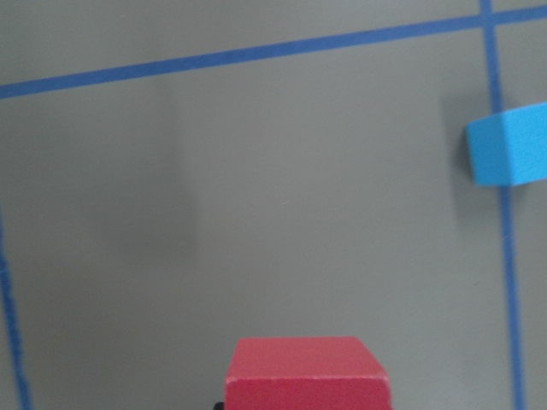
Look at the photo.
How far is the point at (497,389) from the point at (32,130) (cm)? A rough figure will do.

Around 43 cm

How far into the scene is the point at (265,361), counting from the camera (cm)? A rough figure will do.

Around 13 cm

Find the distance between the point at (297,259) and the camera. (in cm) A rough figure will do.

Around 31 cm

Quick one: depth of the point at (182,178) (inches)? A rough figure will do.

Around 12 in

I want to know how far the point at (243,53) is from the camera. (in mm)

Around 303 mm

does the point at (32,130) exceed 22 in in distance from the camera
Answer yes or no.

No

